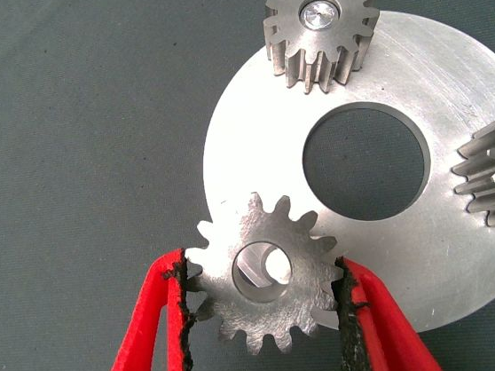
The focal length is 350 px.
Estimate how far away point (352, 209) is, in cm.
14.3
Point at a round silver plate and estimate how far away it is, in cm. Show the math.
Pixel: (432, 75)
Endpoints: (204, 171), (450, 171)
Size in pixels = 450 - 204 = 246 px
Actual size ≈ 9.9 cm
Depth = focal length × actual size / size in pixels = 350 × 9.9 / 246 = 14.1 cm
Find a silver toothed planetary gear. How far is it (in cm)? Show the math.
Pixel: (320, 21)
Endpoints: (266, 9), (368, 44)
Size in pixels = √((368 - 266)² + (44 - 9)²) = 108 px
Actual size ≈ 4.1 cm
Depth = focal length × actual size / size in pixels = 350 × 4.1 / 108 = 13.3 cm
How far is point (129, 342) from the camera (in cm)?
6.9
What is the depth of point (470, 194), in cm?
13.1
